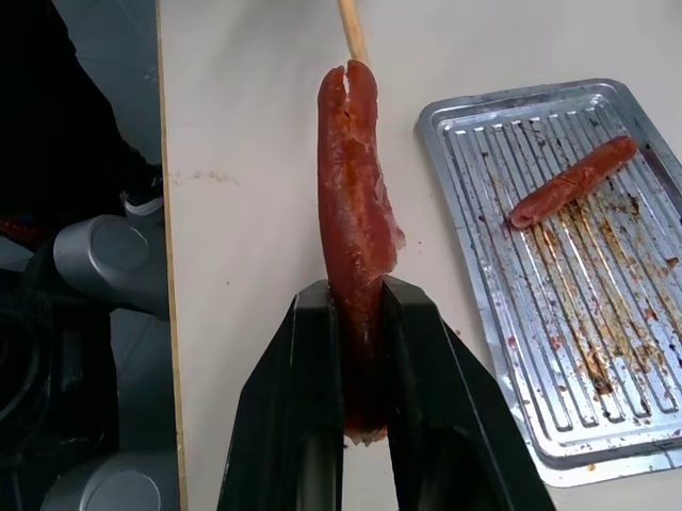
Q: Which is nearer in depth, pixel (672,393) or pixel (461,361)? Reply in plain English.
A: Pixel (461,361) is nearer.
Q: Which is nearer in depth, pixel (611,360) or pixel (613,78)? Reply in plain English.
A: Pixel (611,360) is nearer.
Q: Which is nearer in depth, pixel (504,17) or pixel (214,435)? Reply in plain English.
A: Pixel (214,435) is nearer.
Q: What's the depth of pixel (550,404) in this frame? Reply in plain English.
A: It's roughly 207 mm from the lens.
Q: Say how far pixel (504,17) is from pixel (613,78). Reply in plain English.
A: 93 mm
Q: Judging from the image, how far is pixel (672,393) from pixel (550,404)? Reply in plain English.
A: roughly 58 mm
